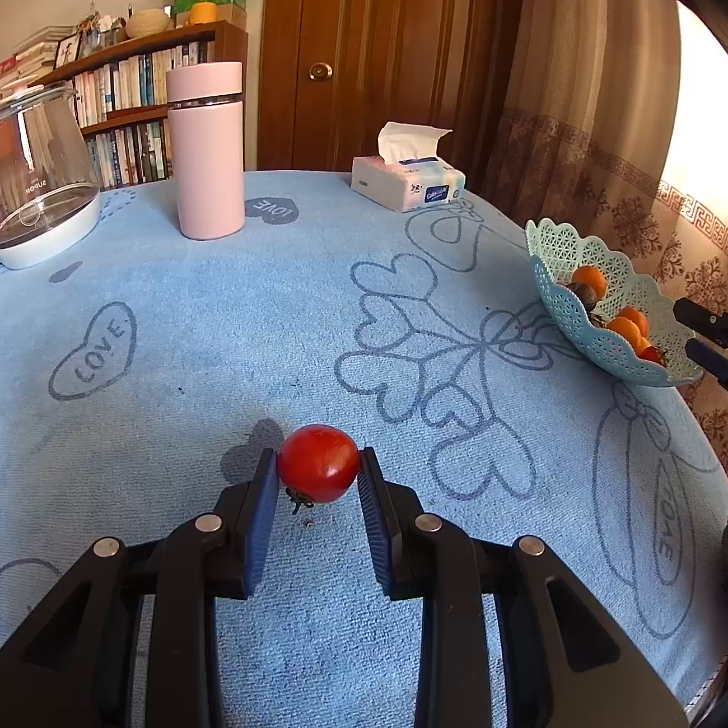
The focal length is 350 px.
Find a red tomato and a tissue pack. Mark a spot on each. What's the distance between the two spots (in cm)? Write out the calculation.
Red tomato: pixel (320, 458), depth ≈ 11.1 cm
Tissue pack: pixel (406, 178), depth ≈ 33.0 cm
Offset in the image plane ≈ 25.9 cm
Depth offset = 33.0 − 11.1 = 21.9 cm
Distance = √(offset in the image plane² + depth offset²) = √(25.9² + 21.9²) = 33.9 cm
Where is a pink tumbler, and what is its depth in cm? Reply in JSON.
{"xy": [204, 92], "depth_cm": 18.9}
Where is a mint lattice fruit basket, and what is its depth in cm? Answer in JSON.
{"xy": [559, 251], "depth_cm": 28.8}
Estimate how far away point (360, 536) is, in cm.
12.9
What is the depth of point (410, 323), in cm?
22.1
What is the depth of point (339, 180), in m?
0.418
